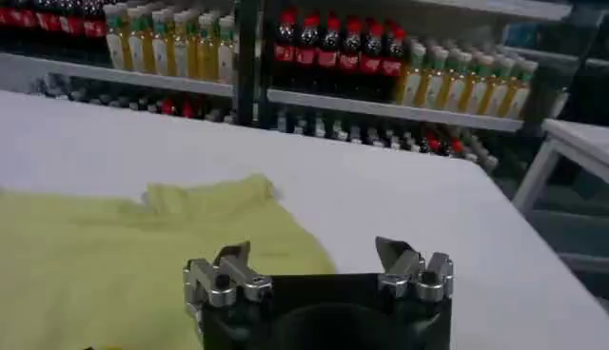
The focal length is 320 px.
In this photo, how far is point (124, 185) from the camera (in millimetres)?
386

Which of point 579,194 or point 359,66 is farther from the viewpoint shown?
point 579,194

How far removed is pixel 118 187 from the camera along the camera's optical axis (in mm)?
382

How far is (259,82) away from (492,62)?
0.752m

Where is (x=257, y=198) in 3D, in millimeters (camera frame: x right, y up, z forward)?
(-65, -22, 400)

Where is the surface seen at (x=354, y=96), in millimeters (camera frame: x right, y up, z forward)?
(158, 291, 1084)

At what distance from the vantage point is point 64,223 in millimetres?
318

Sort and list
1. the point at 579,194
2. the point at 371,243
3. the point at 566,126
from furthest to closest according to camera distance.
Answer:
the point at 579,194, the point at 566,126, the point at 371,243

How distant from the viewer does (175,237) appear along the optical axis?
0.323 metres

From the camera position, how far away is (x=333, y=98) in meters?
1.052

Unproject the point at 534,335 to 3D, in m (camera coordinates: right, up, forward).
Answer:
(0.199, -0.135, 0.274)

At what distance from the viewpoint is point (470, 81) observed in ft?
3.391

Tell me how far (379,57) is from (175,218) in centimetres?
89.1

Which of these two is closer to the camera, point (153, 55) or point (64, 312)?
point (64, 312)

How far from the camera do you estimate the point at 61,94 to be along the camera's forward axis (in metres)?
1.182

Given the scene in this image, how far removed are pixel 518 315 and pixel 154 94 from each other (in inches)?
53.67

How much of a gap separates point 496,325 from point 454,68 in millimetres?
951

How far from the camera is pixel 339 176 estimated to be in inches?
18.70

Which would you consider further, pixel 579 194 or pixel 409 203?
pixel 579 194

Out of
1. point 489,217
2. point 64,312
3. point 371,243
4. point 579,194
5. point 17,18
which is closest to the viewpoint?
point 64,312

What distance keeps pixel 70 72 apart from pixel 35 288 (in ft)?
3.563

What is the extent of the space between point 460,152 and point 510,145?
188 mm

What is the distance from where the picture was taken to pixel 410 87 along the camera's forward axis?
105.2 cm
